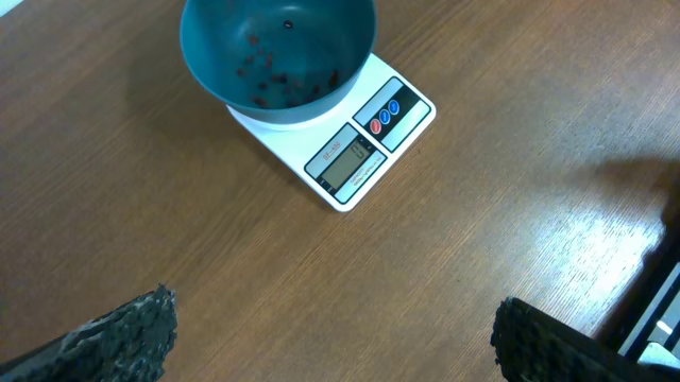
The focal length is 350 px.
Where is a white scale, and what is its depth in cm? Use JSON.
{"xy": [341, 148], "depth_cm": 35.0}
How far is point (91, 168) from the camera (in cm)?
37.2
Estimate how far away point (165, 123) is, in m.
0.384
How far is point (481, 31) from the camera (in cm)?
40.7
